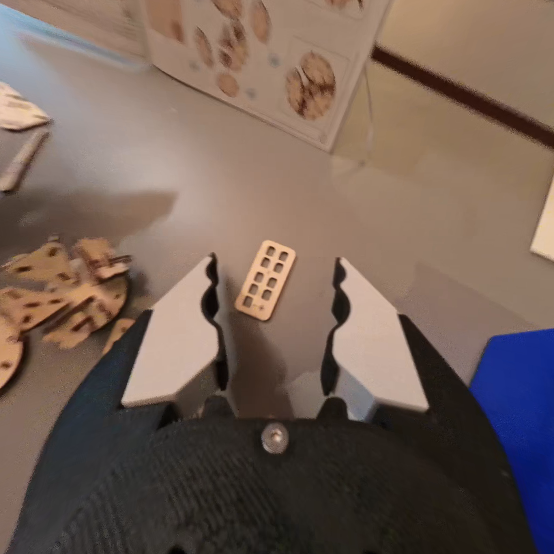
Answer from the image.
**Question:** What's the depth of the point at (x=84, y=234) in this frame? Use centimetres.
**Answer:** It's roughly 17.0 centimetres from the lens.

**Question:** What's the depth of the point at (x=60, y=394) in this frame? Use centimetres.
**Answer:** It's roughly 14.3 centimetres from the lens.

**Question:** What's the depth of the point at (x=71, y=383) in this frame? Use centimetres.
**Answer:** It's roughly 14.5 centimetres from the lens.

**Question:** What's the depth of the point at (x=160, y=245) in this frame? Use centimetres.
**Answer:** It's roughly 16.8 centimetres from the lens.

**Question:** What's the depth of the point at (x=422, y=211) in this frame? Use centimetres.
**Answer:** It's roughly 17.7 centimetres from the lens.

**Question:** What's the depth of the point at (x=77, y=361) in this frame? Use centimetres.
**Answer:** It's roughly 14.8 centimetres from the lens.

